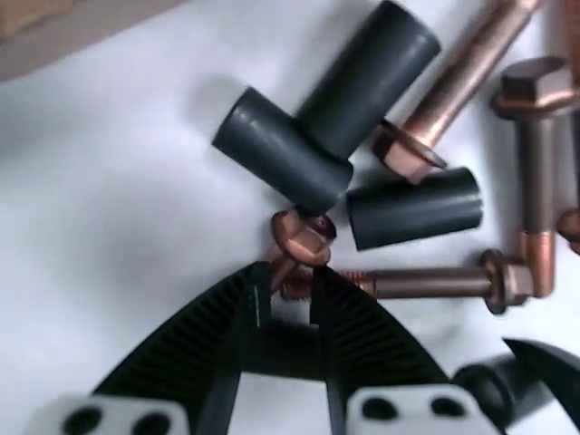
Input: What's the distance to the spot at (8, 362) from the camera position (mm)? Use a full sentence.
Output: Measured from the camera, the spot at (8, 362) is 165 mm away.
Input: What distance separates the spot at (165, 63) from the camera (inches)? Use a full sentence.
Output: The spot at (165, 63) lies at roughly 4.7 in from the camera.
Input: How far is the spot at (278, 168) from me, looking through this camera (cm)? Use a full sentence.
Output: The spot at (278, 168) has a depth from the camera of 11.8 cm.
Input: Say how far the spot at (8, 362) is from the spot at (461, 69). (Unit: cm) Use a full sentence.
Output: In the real scene, the spot at (8, 362) and the spot at (461, 69) are separated by 19.7 cm, point to point.
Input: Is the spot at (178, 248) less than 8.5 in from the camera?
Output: Yes.
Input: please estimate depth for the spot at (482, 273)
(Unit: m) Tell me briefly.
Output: The spot at (482, 273) sits 0.142 m from the camera.
